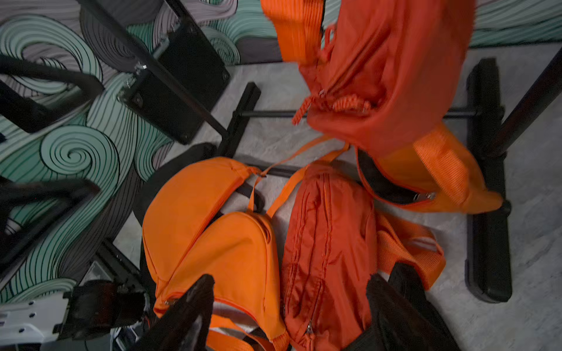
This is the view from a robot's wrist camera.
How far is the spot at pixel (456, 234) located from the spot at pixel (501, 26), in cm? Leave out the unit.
42.8

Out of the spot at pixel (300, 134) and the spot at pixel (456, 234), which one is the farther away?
spot at pixel (300, 134)

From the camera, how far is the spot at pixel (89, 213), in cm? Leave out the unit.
59.5

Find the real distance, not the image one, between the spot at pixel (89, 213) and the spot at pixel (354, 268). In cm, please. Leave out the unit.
75.9

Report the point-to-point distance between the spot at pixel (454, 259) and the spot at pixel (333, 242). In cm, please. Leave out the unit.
17.2

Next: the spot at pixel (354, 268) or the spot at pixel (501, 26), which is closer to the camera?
spot at pixel (354, 268)

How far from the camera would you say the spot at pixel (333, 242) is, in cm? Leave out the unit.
32.9

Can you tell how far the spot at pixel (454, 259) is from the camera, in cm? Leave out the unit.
28.9

